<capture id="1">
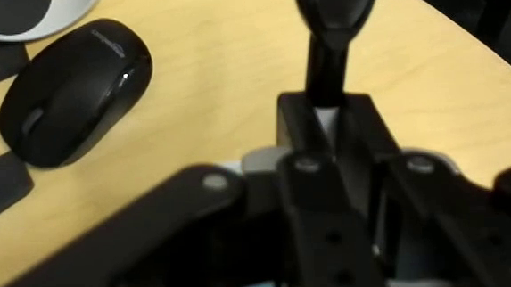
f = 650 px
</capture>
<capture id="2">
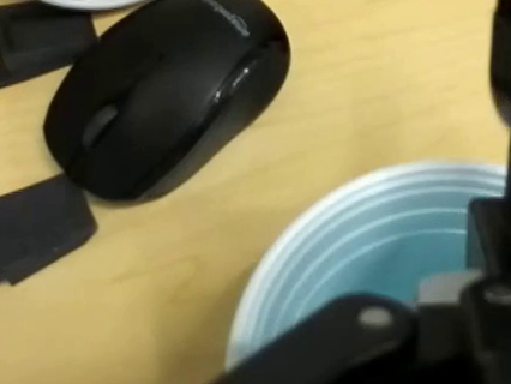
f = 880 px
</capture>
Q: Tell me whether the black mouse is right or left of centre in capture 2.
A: left
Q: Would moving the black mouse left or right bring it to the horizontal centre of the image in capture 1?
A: right
